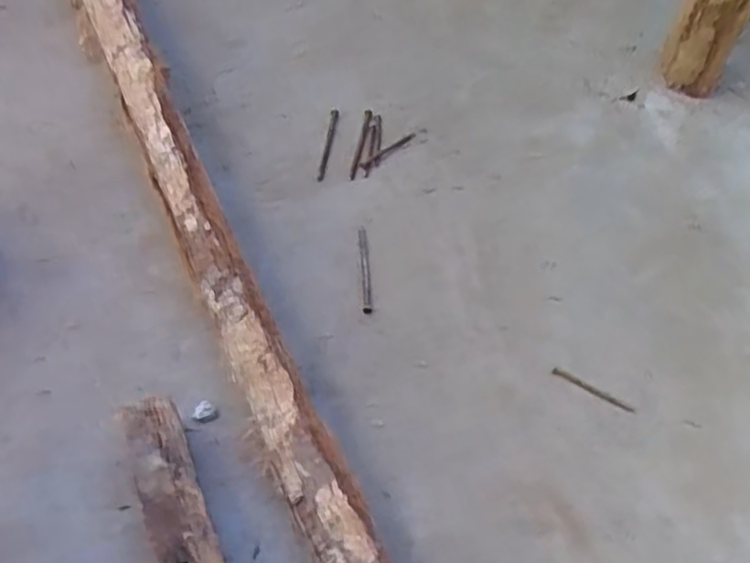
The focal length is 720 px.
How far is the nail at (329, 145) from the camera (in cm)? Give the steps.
Endpoints: (336, 109), (320, 182)
True size ≈ 7.6 cm
Size in the image = √((336 - 320)² + (182 - 109)²) = 75 px
Depth = focal length · true size / size in the image = 720 · 7.6 / 75 = 73.0 cm
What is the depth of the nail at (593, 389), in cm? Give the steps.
Endpoints: (552, 368), (635, 412)
True size ≈ 7.9 cm
Size in the image = √((635 - 552)² + (412 - 368)²) = 94 px
Depth = focal length · true size / size in the image = 720 · 7.9 / 94 = 60.5 cm
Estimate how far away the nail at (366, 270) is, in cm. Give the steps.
Endpoints: (362, 227), (367, 314)
True size ≈ 8.0 cm
Size in the image = √((367 - 362)² + (314 - 227)²) = 87 px
Depth = focal length · true size / size in the image = 720 · 8.0 / 87 = 66.2 cm
